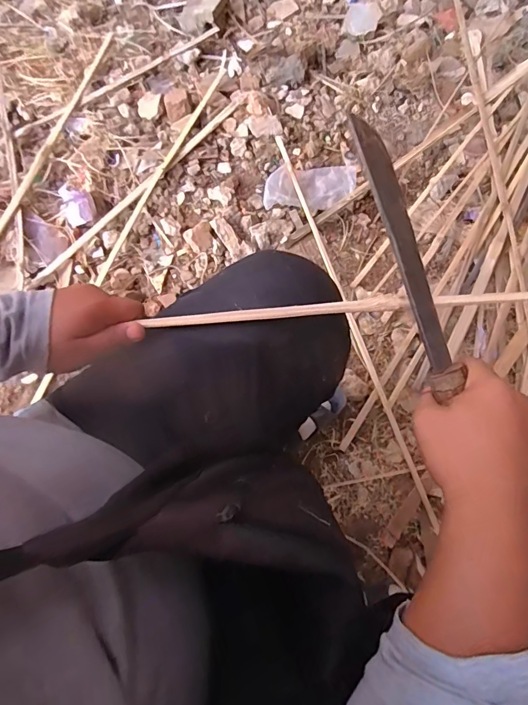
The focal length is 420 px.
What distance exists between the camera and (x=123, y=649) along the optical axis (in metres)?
0.261

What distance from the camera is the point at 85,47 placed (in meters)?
1.098

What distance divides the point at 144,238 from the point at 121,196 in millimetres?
133

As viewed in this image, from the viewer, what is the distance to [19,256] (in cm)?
92.3

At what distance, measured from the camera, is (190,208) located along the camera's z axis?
947 millimetres

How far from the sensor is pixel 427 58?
1021mm

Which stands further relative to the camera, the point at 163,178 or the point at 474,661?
the point at 163,178

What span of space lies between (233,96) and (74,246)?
526mm

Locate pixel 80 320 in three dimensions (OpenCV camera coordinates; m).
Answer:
(-0.164, -0.032, 0.405)

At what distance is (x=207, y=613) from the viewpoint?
0.339 meters

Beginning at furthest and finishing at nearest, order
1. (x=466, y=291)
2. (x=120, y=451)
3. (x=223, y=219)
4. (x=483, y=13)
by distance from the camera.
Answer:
(x=483, y=13)
(x=223, y=219)
(x=466, y=291)
(x=120, y=451)

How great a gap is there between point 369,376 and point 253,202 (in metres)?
0.463

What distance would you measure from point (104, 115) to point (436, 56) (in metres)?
0.858

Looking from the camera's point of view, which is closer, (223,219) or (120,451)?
(120,451)

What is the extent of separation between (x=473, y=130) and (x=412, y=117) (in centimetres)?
17.1

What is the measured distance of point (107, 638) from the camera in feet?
0.832

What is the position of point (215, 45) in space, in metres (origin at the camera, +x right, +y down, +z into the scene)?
(-0.118, -0.808, 1.088)

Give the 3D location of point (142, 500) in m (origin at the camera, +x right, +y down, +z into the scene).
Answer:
(-0.074, 0.092, 0.281)

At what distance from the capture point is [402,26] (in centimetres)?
106.1

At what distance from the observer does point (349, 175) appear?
0.918 meters

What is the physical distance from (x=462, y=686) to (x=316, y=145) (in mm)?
1025

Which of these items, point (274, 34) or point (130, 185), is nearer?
point (130, 185)

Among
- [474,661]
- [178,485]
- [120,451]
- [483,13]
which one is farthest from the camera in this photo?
[483,13]
